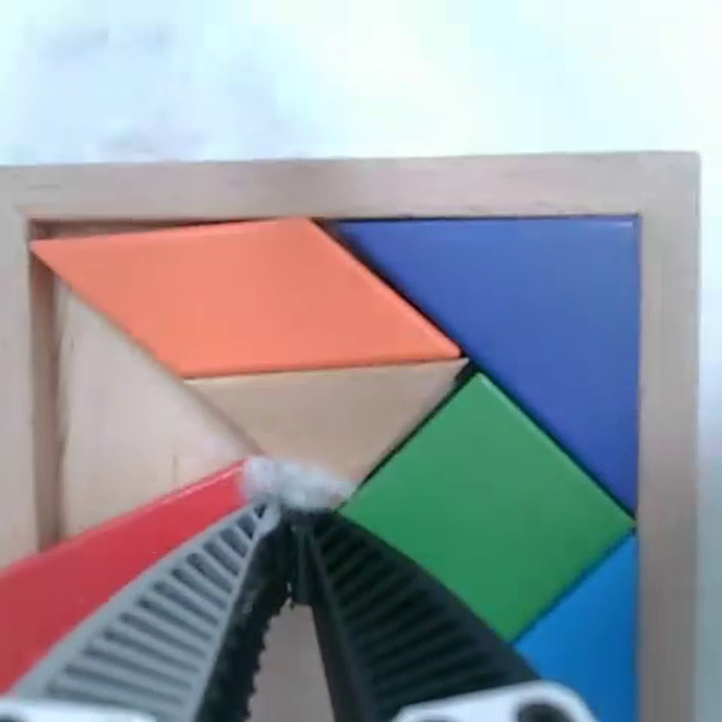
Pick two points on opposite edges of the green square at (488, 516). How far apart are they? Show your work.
True size ≈ 3.6 cm
Endpoints: (409, 439), (565, 590)
Apparent size = sqrt((565 - 409)^2 + (590 - 439)^2) = 217 px
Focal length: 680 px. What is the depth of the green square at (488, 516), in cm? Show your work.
Depth = focal length * true size / apparent size = 680 * 3.6 / 217 = 11.3 cm
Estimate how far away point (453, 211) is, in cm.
10.9
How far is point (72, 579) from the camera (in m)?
0.117
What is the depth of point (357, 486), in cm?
11.7
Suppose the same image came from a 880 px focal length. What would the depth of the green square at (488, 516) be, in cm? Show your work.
Depth = focal length * true size / apparent size = 880 * 3.6 / 217 = 14.6 cm
